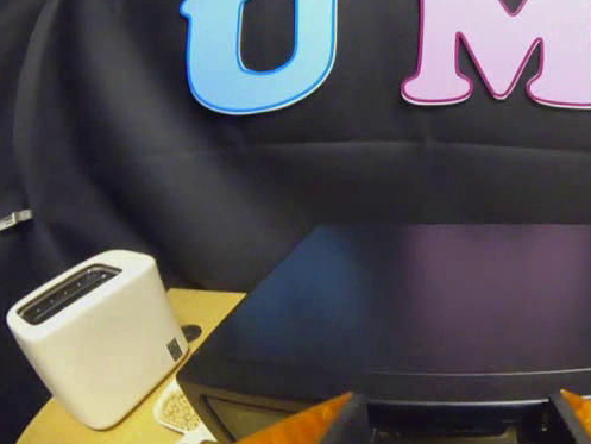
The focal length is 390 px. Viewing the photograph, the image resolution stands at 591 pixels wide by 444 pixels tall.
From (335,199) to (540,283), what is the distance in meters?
0.487

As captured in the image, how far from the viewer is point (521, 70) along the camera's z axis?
1.659 feet

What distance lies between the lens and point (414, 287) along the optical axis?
214mm

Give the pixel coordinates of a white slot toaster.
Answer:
[95,333]

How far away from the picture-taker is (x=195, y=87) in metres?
0.670

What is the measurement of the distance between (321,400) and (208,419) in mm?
76

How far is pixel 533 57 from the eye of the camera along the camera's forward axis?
0.493 metres

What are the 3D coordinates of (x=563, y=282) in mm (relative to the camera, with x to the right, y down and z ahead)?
(154, 41, 186)

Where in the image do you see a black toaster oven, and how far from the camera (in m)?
(470, 304), 0.185 m

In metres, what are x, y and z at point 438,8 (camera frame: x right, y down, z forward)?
(0.187, -0.403, 0.519)

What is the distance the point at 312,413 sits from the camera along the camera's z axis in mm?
124

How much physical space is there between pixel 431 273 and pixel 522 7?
56.8cm

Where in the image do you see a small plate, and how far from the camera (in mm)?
[175, 411], 365 mm

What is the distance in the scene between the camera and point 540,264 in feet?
0.695

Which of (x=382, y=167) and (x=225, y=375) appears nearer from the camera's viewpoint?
(x=225, y=375)

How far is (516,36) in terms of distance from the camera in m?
0.491

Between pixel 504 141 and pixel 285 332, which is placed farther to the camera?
pixel 504 141

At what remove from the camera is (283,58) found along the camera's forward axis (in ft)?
2.024

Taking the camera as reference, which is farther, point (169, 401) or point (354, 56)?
point (354, 56)

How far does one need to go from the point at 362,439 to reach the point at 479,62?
0.614m
